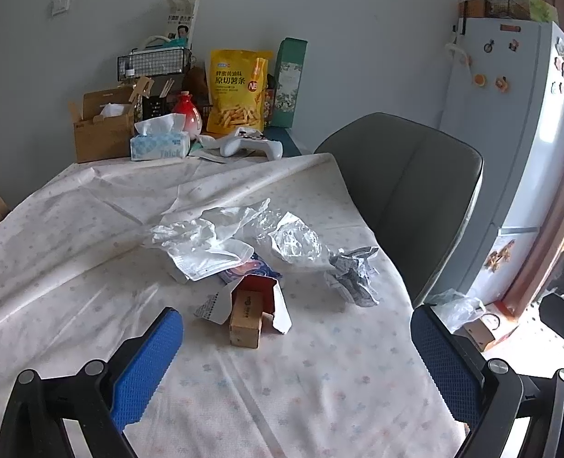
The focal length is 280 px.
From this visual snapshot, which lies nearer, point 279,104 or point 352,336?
point 352,336

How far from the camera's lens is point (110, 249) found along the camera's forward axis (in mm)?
312

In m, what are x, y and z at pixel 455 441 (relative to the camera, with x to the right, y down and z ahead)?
(0.146, 0.184, 0.154)

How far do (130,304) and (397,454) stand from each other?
28.8cm

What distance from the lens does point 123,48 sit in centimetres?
80.8

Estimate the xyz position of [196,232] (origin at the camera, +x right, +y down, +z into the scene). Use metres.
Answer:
(-0.088, 0.004, 0.278)

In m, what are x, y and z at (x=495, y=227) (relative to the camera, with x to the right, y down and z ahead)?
(0.821, -0.005, 0.861)

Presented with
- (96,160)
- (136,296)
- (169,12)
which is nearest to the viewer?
(136,296)

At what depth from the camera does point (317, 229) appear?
16.76 inches

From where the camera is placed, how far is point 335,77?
1005mm

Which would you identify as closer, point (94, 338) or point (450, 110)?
point (94, 338)

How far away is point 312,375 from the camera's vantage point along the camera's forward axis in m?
0.22

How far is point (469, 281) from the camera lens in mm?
988

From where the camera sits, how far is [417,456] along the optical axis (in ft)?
0.49

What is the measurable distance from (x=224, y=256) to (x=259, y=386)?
0.14 metres

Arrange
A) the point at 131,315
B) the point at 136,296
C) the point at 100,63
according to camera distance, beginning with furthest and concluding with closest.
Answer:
the point at 100,63 > the point at 136,296 > the point at 131,315

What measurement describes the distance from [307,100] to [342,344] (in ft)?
3.32

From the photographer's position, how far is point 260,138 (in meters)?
0.66

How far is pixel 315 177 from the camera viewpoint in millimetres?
607

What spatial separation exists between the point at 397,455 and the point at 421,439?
1.04 inches

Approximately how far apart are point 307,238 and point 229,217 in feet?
0.35

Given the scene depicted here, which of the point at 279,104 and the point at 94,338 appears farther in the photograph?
the point at 279,104

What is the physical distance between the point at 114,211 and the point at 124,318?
0.765ft
